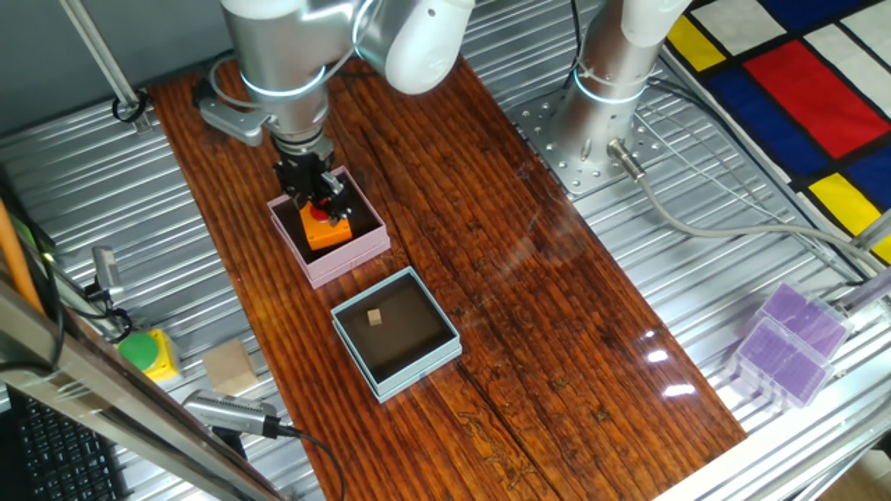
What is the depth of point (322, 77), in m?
0.788
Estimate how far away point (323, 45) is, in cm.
72.9
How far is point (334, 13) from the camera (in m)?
0.701
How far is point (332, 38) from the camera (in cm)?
72.3
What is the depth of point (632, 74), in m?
1.028
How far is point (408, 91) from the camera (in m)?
0.730
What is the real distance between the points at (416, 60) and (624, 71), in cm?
45.8
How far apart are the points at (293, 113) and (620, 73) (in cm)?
53.4
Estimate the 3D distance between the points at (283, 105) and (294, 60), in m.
0.072
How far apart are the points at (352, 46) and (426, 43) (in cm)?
10.0
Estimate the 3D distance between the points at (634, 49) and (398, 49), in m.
0.453
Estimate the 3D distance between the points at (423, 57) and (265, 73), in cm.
18.4
